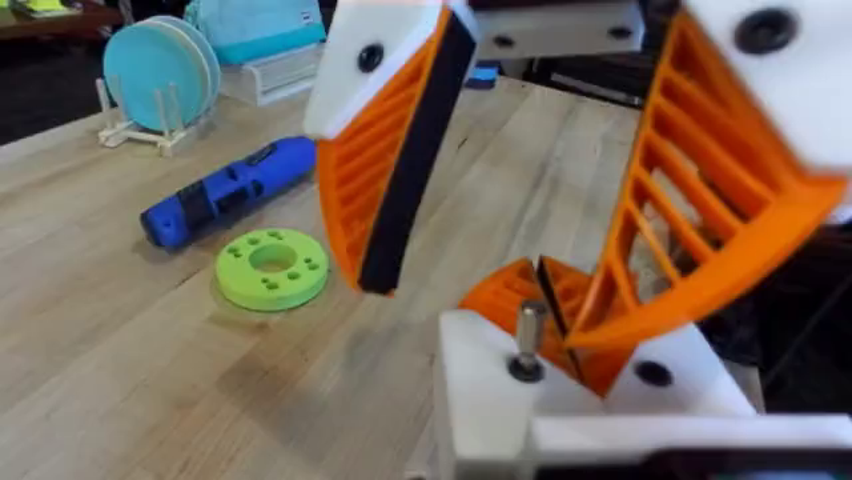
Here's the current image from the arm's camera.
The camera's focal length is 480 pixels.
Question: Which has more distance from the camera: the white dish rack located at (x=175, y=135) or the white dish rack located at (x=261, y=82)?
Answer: The white dish rack located at (x=261, y=82)

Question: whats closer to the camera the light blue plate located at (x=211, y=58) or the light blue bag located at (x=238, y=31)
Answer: The light blue plate

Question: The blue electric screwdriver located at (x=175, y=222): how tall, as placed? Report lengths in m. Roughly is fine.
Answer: 0.04 m

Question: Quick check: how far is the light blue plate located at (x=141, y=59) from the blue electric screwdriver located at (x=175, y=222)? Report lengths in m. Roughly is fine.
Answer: 0.26 m

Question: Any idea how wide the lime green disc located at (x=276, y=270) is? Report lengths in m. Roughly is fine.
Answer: 0.09 m

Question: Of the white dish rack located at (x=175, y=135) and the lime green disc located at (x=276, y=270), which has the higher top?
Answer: The white dish rack

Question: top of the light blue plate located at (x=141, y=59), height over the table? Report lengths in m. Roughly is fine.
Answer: 0.11 m

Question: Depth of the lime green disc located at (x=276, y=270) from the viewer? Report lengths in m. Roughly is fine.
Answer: 0.41 m

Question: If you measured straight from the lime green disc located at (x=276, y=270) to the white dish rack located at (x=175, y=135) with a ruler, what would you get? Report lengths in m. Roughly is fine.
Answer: 0.27 m

